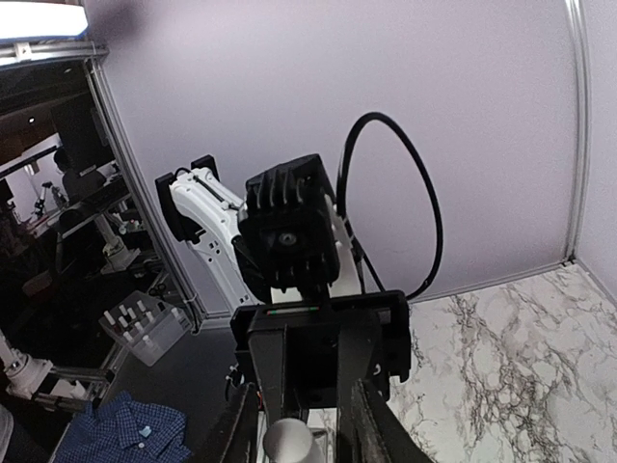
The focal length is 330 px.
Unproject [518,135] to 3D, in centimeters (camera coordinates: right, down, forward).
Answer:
(46.7, -19.9, 58.7)

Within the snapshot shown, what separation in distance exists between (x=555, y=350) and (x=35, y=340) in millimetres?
3382

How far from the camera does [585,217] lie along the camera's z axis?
61.5 cm

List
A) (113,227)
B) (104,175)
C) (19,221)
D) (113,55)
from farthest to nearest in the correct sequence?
1. (19,221)
2. (113,227)
3. (104,175)
4. (113,55)

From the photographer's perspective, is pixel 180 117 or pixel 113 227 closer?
pixel 180 117

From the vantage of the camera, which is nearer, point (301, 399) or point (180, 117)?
point (301, 399)

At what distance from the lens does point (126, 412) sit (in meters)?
0.573

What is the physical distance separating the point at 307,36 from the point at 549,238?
742 mm

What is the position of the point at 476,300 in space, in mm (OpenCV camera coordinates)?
(397, 161, 663)

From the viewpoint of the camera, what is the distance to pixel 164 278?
112.4cm

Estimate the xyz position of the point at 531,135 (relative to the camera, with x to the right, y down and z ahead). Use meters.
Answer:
(0.504, -0.202, 0.582)

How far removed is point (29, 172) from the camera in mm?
2702

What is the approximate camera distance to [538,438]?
351mm

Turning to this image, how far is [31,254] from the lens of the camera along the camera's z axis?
2.414m

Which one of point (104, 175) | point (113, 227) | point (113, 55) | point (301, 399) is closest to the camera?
point (301, 399)

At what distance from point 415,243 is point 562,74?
523mm

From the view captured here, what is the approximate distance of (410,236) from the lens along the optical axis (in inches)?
27.96

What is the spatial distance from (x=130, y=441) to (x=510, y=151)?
0.993m

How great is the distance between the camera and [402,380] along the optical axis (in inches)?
7.51

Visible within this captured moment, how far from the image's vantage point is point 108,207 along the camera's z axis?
0.842 metres

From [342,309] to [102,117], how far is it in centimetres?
69.6

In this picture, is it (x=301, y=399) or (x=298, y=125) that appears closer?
(x=301, y=399)

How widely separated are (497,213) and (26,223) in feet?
11.907
